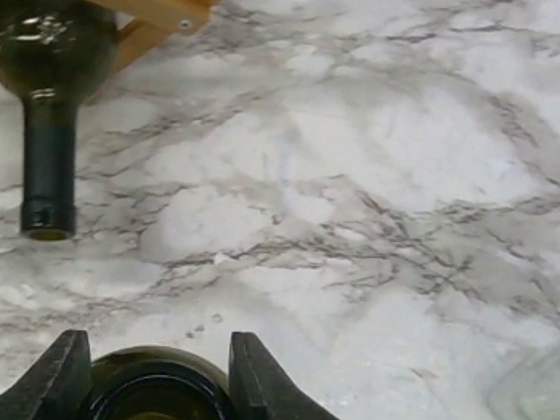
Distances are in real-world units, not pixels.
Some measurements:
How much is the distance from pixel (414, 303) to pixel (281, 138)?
13.1 cm
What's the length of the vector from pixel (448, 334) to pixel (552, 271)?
7.1 cm
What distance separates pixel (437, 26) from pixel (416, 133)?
7.7 cm
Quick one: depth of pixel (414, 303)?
41.8 cm
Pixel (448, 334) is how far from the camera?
41.3 cm
